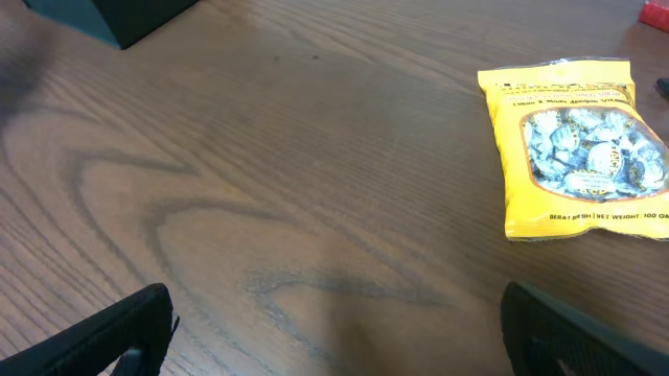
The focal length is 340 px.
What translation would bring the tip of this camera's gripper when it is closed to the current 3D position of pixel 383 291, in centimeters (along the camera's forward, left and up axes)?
(10.3, -3.0, -2.7)

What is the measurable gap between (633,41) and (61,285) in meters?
0.507

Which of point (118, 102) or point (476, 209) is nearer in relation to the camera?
point (476, 209)

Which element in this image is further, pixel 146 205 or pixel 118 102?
pixel 118 102

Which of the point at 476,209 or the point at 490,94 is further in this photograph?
the point at 490,94

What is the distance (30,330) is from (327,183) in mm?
199

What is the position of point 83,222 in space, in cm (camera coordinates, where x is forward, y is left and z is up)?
(23.5, 17.4, -2.6)

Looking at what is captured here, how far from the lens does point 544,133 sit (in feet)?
0.743

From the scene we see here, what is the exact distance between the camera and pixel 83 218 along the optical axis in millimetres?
238

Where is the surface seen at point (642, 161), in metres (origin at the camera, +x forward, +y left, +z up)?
(0.202, -0.187, 0.015)

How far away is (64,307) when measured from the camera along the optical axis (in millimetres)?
203

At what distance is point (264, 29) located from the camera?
0.360 m

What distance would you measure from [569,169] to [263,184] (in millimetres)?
199

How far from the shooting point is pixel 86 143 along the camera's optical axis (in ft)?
0.916

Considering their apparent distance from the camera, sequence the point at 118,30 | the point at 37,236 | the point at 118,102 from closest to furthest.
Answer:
the point at 37,236 → the point at 118,102 → the point at 118,30

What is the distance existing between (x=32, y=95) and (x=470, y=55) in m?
0.416

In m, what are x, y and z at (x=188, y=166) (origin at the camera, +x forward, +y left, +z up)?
(0.259, 0.109, 0.015)

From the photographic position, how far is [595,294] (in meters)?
0.190

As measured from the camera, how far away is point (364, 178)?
0.244 metres

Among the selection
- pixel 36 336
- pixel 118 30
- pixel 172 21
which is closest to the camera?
pixel 36 336

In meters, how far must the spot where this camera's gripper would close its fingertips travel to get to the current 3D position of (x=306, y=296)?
0.109

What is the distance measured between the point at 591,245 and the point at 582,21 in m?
0.262

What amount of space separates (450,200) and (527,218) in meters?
0.049

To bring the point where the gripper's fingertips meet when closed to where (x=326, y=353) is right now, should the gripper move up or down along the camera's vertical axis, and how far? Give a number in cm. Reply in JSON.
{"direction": "down", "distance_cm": 5.5}

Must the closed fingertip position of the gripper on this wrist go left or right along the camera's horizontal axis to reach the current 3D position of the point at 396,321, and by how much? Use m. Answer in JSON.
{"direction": "right", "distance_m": 0.036}

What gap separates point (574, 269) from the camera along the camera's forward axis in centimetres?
19.8

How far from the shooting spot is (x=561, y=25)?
13.33 inches
